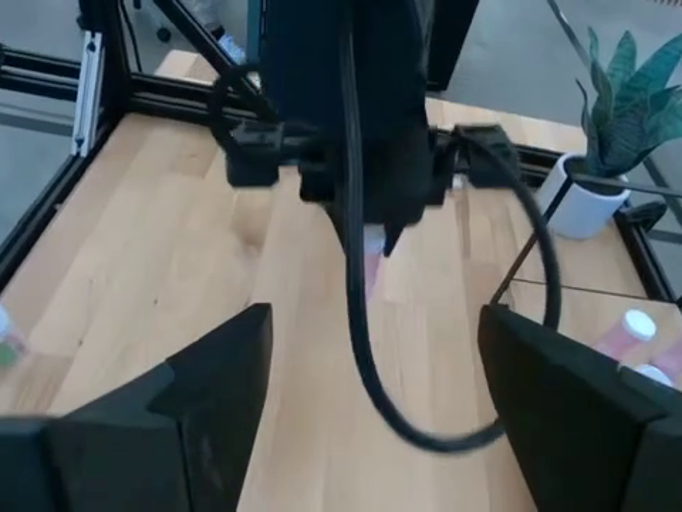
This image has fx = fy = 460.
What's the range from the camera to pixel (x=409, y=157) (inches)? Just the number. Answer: 8.4
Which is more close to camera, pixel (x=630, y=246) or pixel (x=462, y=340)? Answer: pixel (x=462, y=340)
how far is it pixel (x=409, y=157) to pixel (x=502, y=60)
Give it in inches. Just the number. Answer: 122.1
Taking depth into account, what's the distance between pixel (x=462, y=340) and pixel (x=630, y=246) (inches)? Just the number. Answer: 12.6
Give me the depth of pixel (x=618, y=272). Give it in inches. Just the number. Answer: 23.8
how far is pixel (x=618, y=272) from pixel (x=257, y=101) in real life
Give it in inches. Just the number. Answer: 21.0
